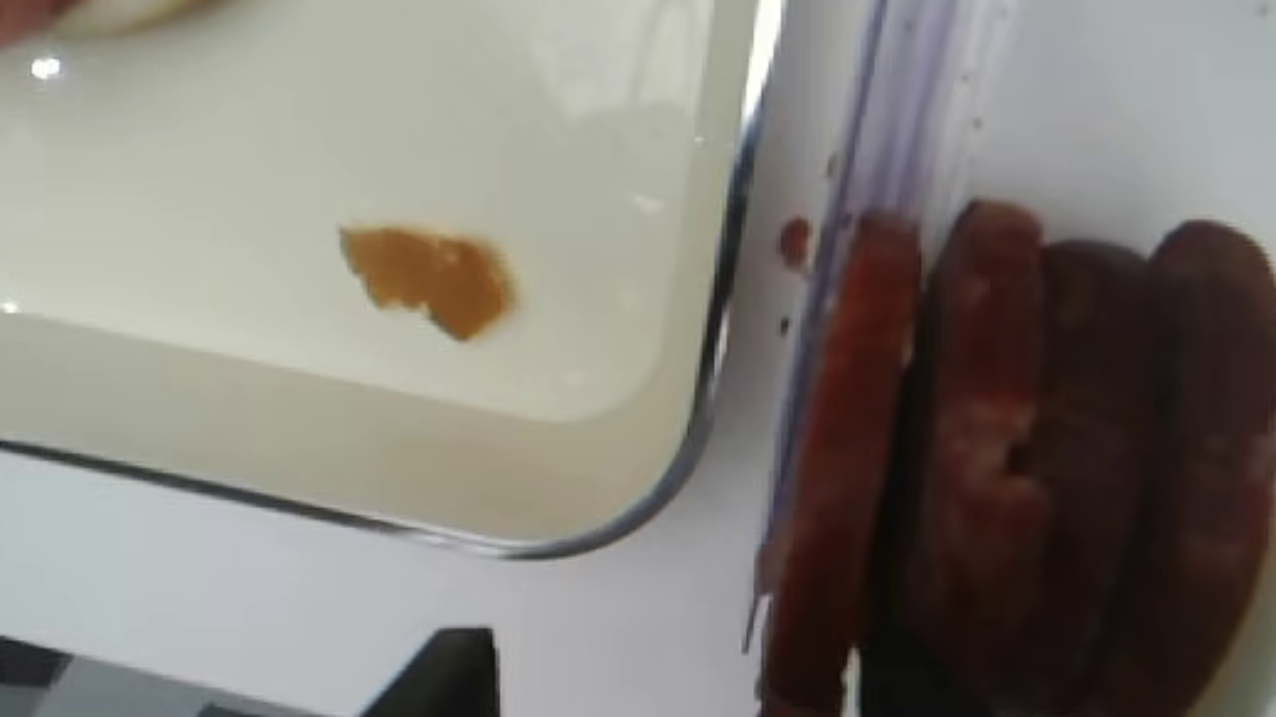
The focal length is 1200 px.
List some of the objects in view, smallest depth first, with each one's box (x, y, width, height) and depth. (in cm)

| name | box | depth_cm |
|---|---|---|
| brown sausage slice | [894, 202, 155, 493] | 12.0 |
| orange food piece | [342, 227, 173, 115] | 18.1 |

